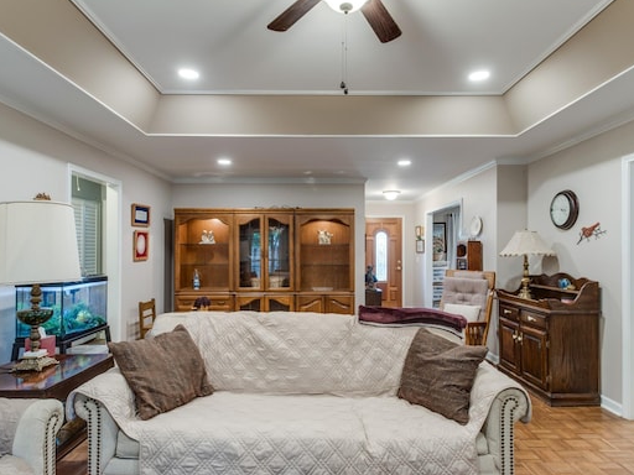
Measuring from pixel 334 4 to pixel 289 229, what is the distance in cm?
366

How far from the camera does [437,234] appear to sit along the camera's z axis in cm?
853

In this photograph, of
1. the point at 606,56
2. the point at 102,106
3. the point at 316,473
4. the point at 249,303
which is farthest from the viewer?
the point at 249,303

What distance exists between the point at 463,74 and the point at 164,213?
3.98 meters

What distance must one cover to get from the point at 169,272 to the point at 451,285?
369 cm

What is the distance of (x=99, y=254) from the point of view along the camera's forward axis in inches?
165

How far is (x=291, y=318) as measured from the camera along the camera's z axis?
265 cm

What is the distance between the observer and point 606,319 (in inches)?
126

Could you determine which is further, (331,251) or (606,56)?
(331,251)

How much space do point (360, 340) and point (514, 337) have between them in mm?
2189

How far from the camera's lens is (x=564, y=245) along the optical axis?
3.78 metres

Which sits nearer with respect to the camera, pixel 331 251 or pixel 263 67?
pixel 263 67

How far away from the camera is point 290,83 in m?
3.19

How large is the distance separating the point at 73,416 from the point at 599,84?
140 inches

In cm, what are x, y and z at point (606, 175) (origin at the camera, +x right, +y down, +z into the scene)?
(244, -53, 323)

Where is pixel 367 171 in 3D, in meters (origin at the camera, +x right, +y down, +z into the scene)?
(0.65, -0.85, 5.09)

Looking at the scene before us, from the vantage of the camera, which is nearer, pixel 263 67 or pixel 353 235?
pixel 263 67

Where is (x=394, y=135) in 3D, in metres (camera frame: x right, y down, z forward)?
(0.69, -0.91, 3.51)

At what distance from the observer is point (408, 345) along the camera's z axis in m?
2.46

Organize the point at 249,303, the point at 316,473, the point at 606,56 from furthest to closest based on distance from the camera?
the point at 249,303
the point at 606,56
the point at 316,473

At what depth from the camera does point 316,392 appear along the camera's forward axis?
2.43 m

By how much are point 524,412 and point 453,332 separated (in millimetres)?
698

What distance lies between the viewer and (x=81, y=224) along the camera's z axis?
3934 millimetres
